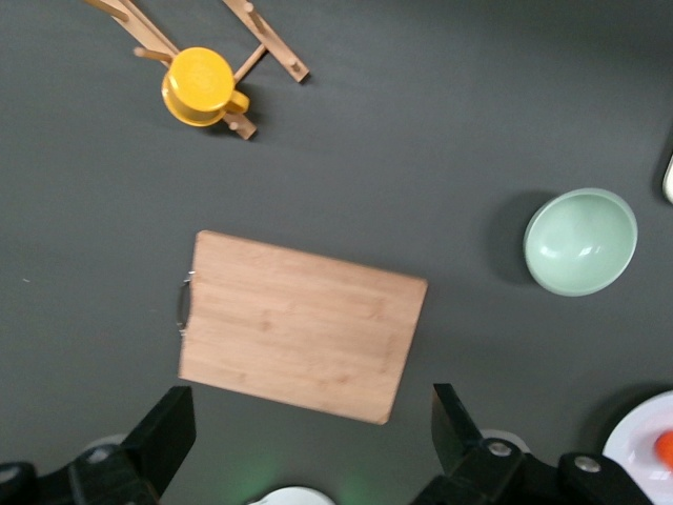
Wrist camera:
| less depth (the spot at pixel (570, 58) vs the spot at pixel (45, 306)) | the spot at pixel (570, 58) |
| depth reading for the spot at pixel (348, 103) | 54 cm |
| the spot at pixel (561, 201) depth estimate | 53 cm |
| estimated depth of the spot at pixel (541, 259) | 56 cm |
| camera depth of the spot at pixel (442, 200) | 56 cm |
